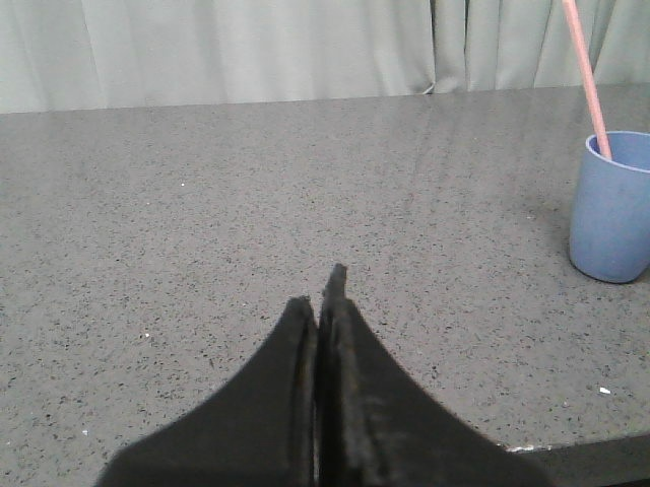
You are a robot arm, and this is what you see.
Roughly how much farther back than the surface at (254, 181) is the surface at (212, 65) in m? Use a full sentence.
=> The surface at (212, 65) is more remote from the camera than the surface at (254, 181) by 0.205 metres.
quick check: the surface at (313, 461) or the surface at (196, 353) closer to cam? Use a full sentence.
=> Of the surface at (313, 461) and the surface at (196, 353), the camera is closer to the surface at (313, 461).
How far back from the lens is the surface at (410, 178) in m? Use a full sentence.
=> The z-distance from the camera to the surface at (410, 178) is 0.575 metres.
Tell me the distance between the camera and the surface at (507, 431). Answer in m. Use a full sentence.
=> The estimated depth of the surface at (507, 431) from the camera is 0.292 metres.
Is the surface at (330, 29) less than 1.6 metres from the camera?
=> yes
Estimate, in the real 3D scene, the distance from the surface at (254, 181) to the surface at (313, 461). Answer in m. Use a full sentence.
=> The segment joining the surface at (254, 181) and the surface at (313, 461) has a length of 0.491 metres.
